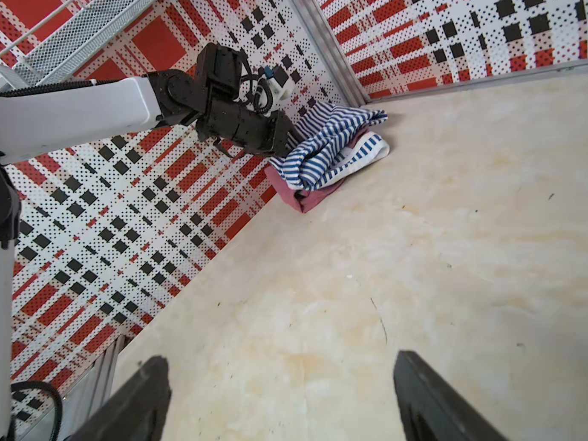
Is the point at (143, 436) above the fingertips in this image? no
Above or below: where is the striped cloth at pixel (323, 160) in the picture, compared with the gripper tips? above
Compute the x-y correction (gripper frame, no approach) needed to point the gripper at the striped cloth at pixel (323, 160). 70 mm to the right / 40 mm down
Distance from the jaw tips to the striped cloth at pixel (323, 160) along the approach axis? 359 mm
